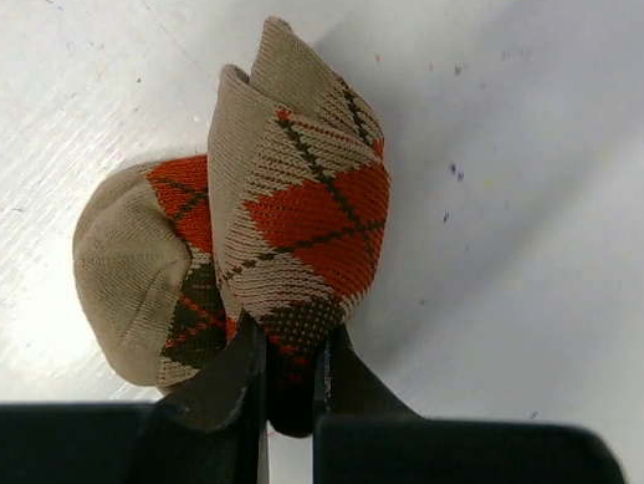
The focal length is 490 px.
- What is the distance between the camera and the surface at (x=175, y=76)? Spell it out.
- One hundred fifty-nine millimetres.
- How far away from the viewer does the surface at (x=349, y=205) sit? Spell it out.
- One hundred twenty-four millimetres.
- How far is the surface at (x=305, y=5) from me, looking through this camera? Spell it out.
- One hundred fifty-nine millimetres.
